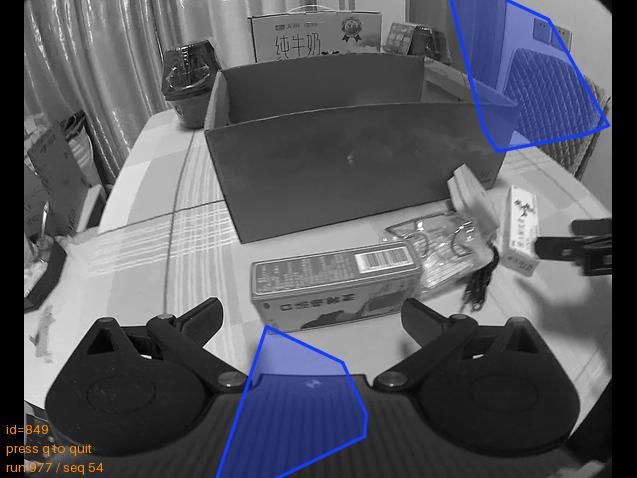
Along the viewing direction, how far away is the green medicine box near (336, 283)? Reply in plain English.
170 millimetres, roughly.
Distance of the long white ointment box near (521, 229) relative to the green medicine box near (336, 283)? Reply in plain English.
About 217 millimetres.
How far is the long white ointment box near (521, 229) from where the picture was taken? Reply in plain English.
About 228 millimetres.
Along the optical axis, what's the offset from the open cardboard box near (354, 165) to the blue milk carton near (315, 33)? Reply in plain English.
The blue milk carton near (315, 33) sits 203 millimetres further back.
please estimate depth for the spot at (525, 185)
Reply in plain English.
326 millimetres from the camera.
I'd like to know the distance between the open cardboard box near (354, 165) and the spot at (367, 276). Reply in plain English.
About 108 millimetres.
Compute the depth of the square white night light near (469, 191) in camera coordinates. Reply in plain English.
The square white night light near (469, 191) sits about 233 millimetres away.
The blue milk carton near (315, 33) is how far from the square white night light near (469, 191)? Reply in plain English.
It comes to 436 millimetres.
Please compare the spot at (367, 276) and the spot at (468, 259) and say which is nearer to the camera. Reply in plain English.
The spot at (367, 276), I think.
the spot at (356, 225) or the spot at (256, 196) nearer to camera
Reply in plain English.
The spot at (256, 196), I think.
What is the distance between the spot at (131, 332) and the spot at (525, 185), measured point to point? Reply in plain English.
Just about 478 millimetres.
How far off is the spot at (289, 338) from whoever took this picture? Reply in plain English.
About 202 millimetres from the camera.
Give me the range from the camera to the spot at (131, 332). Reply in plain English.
Maybe 80 millimetres.
